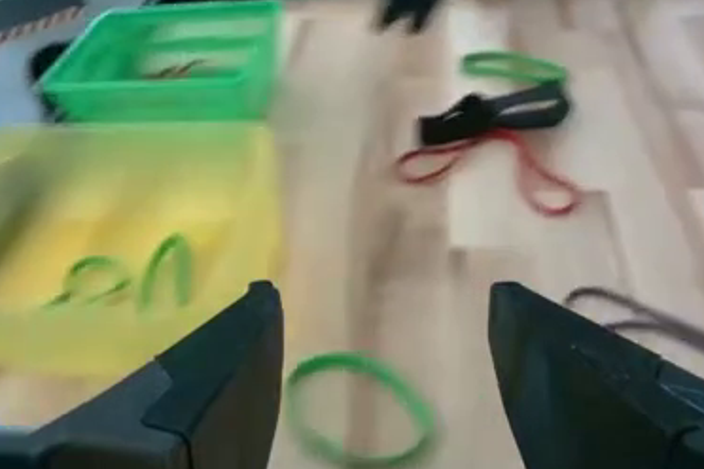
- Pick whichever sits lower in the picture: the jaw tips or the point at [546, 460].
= the point at [546, 460]
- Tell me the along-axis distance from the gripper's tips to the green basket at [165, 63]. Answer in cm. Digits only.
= 41.1
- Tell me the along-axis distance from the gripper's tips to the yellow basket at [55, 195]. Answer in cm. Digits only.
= 26.6
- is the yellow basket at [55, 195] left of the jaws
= yes
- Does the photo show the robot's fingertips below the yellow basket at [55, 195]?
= yes
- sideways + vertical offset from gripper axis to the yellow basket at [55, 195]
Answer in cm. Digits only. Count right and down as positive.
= -18.6, 7.3
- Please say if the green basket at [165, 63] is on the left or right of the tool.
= left
